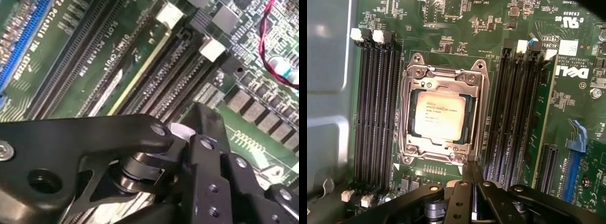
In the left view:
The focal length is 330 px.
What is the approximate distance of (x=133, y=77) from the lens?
122mm

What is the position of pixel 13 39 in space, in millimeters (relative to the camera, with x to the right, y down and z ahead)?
(-43, -23, 112)

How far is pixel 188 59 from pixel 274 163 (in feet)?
0.267

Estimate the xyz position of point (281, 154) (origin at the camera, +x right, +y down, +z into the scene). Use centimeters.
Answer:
(7.3, 2.4, 17.2)

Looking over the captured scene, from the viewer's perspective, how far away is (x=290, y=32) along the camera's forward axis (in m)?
0.139

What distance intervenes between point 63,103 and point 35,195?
0.086 meters

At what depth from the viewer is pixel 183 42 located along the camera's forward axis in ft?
0.443

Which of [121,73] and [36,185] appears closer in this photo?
[36,185]

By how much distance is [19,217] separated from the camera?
66 mm

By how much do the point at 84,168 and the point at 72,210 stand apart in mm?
15

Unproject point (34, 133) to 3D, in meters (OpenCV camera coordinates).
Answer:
(-0.028, 0.005, 0.083)

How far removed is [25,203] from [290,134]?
0.133 meters

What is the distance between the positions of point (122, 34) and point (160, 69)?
0.83 inches

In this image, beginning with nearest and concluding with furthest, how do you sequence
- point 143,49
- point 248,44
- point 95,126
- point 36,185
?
point 36,185, point 95,126, point 143,49, point 248,44

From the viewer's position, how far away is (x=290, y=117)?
0.160 meters

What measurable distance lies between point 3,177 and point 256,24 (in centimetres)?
11.4

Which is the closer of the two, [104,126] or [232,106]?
[104,126]

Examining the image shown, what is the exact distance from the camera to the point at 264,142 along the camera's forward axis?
0.167 metres

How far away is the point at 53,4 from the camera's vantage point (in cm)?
13.1

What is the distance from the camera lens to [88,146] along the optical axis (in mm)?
88

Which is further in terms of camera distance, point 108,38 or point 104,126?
point 108,38

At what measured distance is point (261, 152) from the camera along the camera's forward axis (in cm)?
17.0

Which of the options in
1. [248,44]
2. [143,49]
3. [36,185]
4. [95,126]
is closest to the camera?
[36,185]
